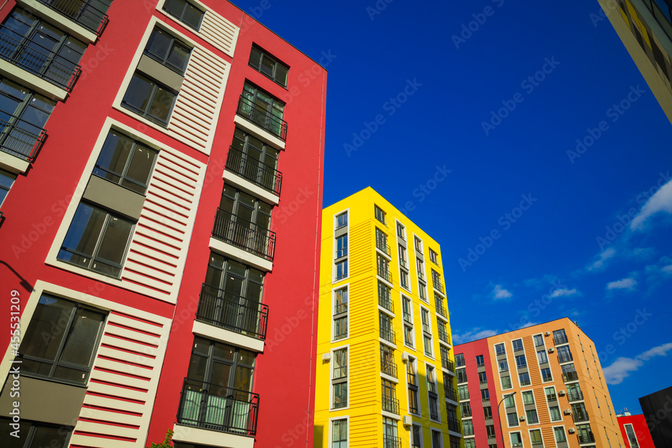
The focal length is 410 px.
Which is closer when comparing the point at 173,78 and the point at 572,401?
the point at 173,78

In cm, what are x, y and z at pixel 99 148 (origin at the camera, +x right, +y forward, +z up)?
(-782, 1352, 248)

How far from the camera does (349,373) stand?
32.3 meters

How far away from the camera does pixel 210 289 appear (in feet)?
47.9

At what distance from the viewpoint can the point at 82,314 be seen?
11.6m

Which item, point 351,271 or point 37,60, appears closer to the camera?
point 37,60

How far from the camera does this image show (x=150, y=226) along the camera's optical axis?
45.2ft

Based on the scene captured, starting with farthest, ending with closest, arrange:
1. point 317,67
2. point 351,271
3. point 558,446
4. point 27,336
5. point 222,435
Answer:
point 558,446, point 351,271, point 317,67, point 222,435, point 27,336

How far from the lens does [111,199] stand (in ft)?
43.6

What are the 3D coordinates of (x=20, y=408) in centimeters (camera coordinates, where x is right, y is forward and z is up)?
(-751, 976, -439)

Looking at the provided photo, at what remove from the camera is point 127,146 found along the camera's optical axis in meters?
14.5

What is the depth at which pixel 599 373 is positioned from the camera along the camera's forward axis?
64.1 m

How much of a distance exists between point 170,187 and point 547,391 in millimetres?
60529

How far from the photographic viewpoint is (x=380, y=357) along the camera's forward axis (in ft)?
105

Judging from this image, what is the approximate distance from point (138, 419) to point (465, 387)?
6242 cm

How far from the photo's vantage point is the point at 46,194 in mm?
11984

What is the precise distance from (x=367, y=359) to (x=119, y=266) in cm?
2301

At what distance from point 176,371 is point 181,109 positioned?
1005 cm

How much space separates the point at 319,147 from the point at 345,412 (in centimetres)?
2049

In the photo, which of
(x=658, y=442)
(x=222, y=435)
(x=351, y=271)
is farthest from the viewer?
(x=351, y=271)

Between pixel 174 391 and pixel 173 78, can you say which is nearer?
pixel 174 391

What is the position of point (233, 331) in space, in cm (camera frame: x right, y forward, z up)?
(-360, 1440, -378)

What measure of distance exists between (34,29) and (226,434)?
48.7 feet
